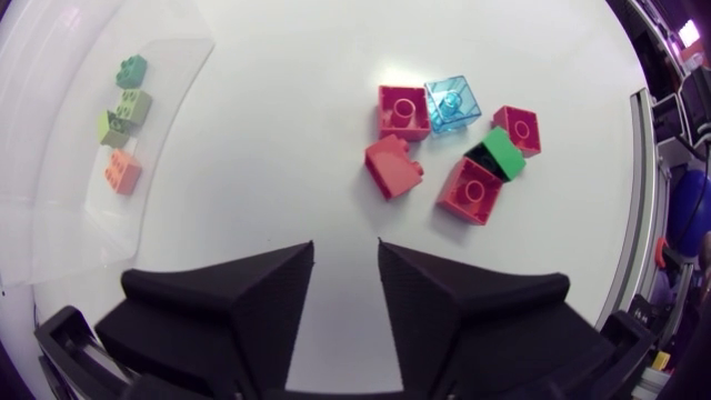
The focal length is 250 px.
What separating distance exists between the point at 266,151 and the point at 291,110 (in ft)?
0.117

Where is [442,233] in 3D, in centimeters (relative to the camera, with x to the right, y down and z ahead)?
(6.5, 3.5, 15.8)

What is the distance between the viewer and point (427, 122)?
0.489 feet

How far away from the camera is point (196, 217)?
170 millimetres

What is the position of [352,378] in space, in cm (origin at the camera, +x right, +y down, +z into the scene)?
(0.6, 14.5, 14.4)

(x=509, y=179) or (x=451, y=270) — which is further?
(x=509, y=179)

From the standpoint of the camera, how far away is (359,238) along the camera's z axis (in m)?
0.161

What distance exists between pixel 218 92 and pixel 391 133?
14.8cm

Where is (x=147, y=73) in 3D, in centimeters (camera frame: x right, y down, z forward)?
(-22.3, -12.1, 19.9)

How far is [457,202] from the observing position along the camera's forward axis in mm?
148

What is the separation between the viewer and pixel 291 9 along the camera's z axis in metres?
0.197

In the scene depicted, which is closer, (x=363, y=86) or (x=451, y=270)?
(x=451, y=270)

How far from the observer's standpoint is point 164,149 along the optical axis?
18.2 cm

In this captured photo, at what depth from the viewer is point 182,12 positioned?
0.213m

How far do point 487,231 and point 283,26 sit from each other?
239mm

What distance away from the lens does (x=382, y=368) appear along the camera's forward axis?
0.473ft

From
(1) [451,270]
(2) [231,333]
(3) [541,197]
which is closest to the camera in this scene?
(2) [231,333]

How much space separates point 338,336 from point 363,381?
0.046 metres

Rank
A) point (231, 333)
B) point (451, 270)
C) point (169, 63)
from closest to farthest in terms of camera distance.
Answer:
point (231, 333), point (451, 270), point (169, 63)

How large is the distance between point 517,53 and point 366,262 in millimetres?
232

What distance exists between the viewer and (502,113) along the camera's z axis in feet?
0.489

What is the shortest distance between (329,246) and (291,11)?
21.0 centimetres
